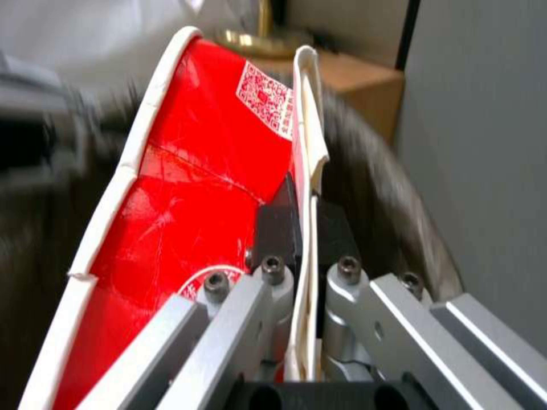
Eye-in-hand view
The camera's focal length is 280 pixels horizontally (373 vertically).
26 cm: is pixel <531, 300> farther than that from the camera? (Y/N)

Y

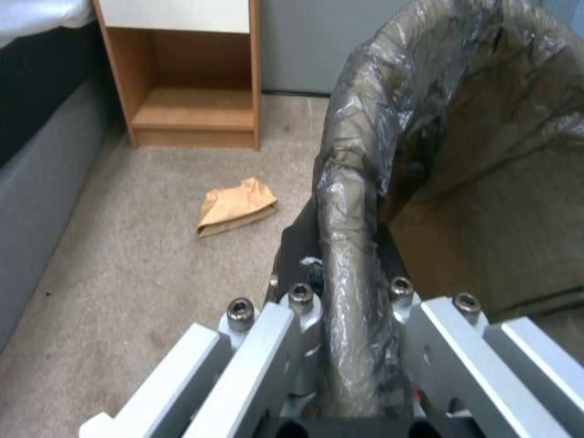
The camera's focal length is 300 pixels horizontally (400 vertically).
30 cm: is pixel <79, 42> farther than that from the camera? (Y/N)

Y

